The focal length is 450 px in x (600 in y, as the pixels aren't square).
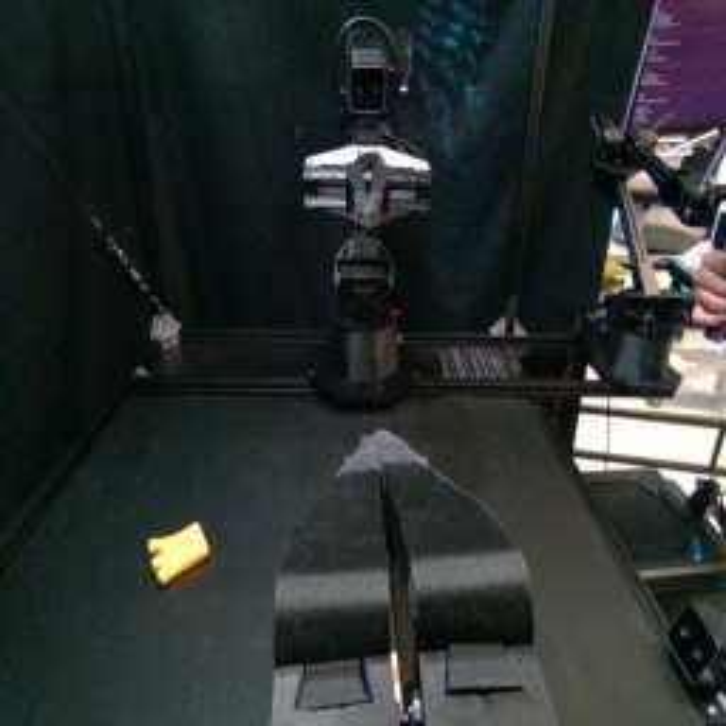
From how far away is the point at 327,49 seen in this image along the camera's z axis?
36.14 inches
